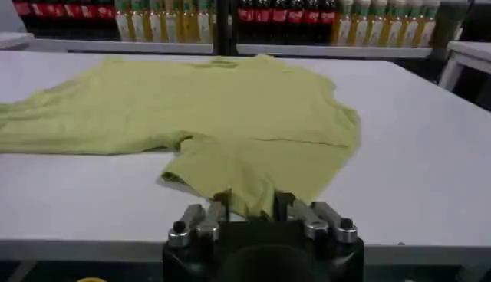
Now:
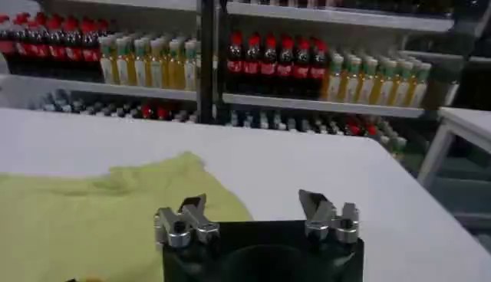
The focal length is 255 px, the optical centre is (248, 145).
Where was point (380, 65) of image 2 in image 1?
[389, 5]
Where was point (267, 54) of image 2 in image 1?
[278, 1]
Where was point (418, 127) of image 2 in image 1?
[425, 67]
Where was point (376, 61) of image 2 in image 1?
[385, 1]
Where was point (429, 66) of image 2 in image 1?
[437, 2]
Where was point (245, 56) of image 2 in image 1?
[257, 4]
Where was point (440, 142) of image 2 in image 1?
[449, 76]
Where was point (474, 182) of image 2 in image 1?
hidden
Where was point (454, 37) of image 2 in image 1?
out of view
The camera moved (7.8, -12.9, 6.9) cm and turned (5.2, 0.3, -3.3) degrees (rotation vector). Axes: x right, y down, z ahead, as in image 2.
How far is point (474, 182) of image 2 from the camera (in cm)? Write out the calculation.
In image 1: hidden, so can't triangulate
Depth ≈ 186.9 cm
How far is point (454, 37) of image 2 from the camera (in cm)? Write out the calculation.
In image 1: out of view, so can't triangulate
Depth ≈ 99.4 cm
